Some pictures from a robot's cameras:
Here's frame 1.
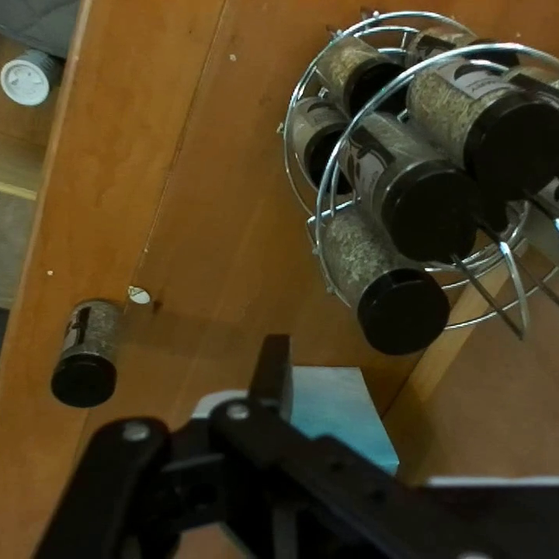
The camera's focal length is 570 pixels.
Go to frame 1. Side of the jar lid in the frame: right.
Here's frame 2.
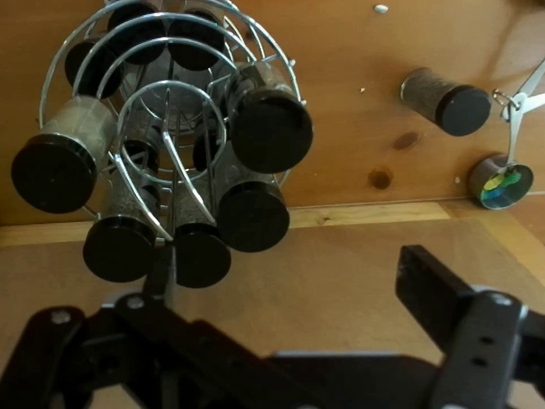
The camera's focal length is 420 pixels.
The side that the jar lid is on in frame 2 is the left.
